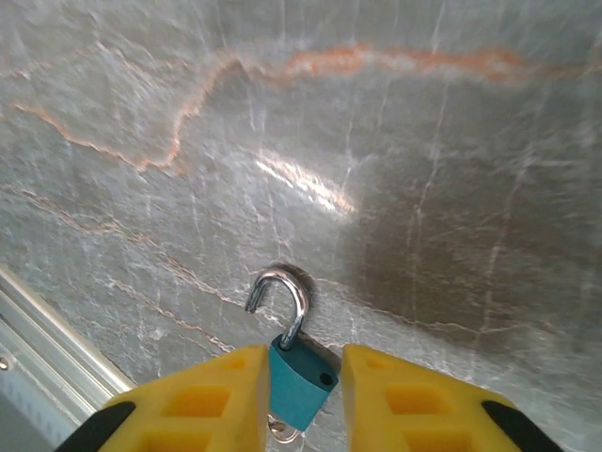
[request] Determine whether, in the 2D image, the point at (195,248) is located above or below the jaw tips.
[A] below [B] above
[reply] B
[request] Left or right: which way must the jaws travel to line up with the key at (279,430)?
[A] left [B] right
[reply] A
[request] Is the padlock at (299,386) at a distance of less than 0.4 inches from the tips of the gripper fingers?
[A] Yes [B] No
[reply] B
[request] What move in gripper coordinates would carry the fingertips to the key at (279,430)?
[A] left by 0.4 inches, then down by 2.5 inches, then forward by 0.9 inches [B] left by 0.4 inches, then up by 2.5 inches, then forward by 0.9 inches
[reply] A
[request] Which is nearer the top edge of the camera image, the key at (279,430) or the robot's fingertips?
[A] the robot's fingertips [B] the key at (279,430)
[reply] A
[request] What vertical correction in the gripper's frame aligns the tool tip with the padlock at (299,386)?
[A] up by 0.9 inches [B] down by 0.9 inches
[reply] B
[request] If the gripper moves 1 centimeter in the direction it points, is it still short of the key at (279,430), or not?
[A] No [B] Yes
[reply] B
